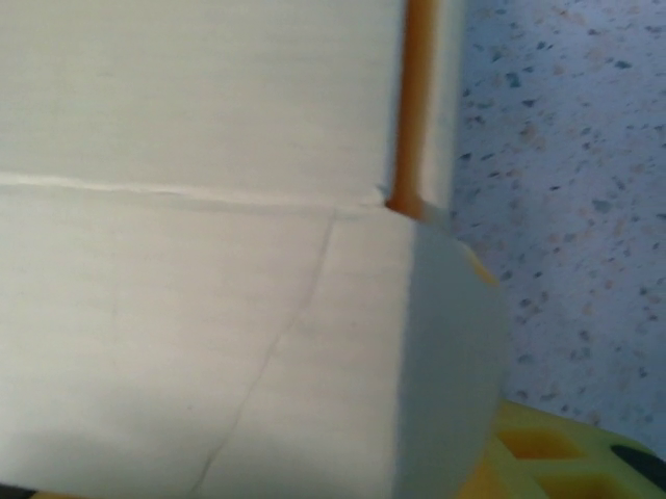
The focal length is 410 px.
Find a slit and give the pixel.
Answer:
(416, 104)

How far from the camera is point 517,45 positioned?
110 mm

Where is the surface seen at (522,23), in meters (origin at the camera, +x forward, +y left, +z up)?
(0.111, -0.052, 0.064)

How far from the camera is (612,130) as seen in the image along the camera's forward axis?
0.104 metres

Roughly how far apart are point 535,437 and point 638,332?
4.7cm

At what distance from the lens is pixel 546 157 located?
0.105 metres

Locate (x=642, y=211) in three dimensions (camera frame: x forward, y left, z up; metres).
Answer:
(0.100, -0.077, 0.010)

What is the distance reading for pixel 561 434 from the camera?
6.7cm

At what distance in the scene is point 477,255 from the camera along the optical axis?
0.335 feet

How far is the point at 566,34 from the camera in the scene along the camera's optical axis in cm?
10.9

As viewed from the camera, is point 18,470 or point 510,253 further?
point 510,253

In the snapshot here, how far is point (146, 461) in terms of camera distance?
48mm

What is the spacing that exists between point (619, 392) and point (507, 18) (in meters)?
0.101

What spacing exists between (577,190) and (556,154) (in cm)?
1.1

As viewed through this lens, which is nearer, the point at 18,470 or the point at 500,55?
the point at 18,470

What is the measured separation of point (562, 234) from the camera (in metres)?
0.101

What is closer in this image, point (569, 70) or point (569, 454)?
point (569, 454)
